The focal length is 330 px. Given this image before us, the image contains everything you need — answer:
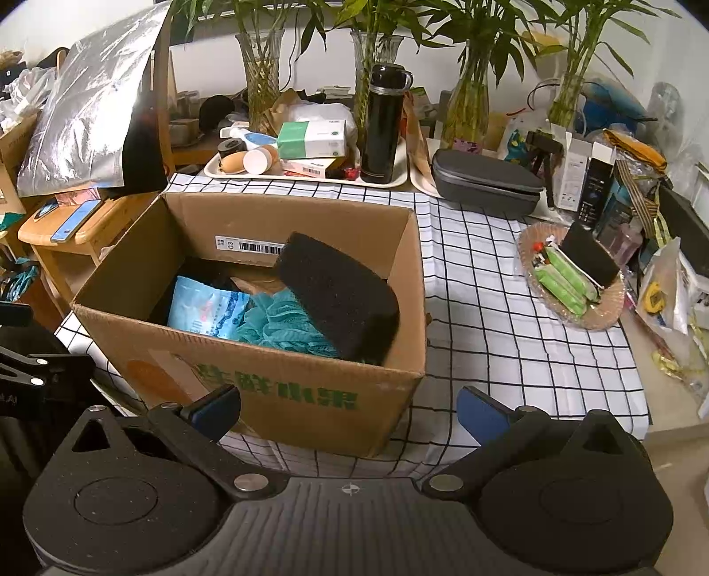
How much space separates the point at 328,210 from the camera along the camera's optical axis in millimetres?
288

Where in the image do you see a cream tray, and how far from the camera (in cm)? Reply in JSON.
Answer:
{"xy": [399, 175], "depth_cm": 63.0}

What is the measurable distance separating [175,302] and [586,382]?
499mm

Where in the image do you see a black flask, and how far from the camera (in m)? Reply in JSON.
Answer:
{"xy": [383, 129], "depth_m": 0.533}

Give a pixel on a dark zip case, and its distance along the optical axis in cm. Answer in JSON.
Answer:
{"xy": [485, 184], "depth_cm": 51.6}

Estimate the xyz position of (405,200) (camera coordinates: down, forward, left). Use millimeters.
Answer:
(-198, 586, -103)

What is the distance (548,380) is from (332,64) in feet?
3.960

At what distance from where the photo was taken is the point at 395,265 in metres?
0.304

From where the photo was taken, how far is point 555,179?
0.582 m

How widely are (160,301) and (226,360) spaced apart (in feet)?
0.571

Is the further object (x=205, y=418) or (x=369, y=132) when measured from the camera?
(x=369, y=132)

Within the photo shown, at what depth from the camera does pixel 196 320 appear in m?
0.292

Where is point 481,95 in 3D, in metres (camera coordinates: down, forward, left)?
(-0.467, 0.578, -0.289)

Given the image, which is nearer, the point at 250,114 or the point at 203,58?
the point at 250,114

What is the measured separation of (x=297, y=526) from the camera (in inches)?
1.77

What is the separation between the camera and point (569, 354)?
1.257 ft

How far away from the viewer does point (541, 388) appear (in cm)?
35.0

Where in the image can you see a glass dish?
(607, 310)

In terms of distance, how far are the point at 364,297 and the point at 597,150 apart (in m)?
0.649

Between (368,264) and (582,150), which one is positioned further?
(582,150)

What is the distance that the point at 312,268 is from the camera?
276 mm
